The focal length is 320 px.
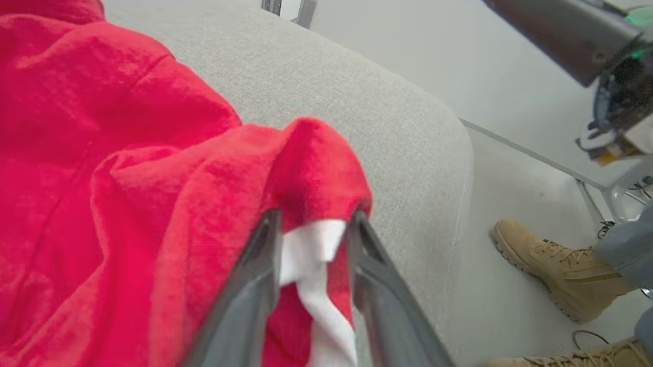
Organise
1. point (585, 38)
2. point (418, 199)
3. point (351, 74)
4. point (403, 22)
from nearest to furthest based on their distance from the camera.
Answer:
1. point (585, 38)
2. point (418, 199)
3. point (351, 74)
4. point (403, 22)

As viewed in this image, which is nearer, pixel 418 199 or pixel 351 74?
pixel 418 199

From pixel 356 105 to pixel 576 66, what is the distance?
27.5cm

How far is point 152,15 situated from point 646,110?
18.22 inches

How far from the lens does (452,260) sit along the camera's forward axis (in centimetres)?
25.3

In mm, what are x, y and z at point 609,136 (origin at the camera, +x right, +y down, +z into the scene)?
(108, -18, 121)

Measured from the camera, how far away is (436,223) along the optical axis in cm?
27.8

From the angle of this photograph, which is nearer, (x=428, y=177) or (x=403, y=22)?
(x=428, y=177)

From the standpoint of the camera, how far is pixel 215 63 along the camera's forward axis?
33.4cm

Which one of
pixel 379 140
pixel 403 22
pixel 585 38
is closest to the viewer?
pixel 585 38

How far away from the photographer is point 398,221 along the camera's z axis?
0.26 meters

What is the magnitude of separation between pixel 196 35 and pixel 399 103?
26.5cm

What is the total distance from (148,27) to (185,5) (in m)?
0.14

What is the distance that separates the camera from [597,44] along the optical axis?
0.11 metres

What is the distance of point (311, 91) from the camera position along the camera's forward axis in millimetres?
367

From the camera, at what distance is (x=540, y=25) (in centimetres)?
11.8

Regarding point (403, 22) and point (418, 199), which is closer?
point (418, 199)

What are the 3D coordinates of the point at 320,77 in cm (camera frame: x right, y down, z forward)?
(-0.8, -13.4, 40.7)

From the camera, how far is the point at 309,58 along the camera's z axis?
444 millimetres

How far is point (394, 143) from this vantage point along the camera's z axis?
0.35 meters

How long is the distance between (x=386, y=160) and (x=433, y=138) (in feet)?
0.34

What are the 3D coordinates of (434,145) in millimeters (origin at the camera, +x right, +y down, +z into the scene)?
(126, -45, 378)

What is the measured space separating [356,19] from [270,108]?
2.739 feet
